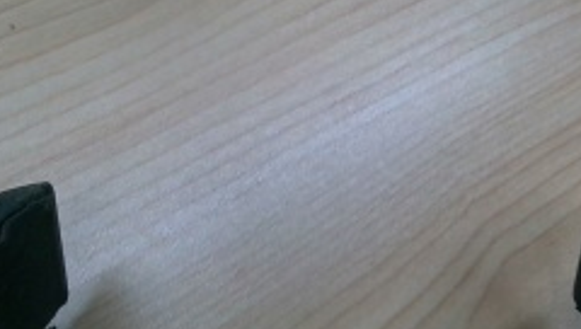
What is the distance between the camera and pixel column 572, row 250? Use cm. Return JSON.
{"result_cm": 11.2}
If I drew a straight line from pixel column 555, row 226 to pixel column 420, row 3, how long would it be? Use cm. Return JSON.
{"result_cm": 6.6}
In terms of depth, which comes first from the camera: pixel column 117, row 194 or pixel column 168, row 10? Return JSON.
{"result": "pixel column 117, row 194"}
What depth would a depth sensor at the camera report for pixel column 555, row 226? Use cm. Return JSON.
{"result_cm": 11.4}
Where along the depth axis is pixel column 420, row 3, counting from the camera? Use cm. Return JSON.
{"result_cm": 14.2}
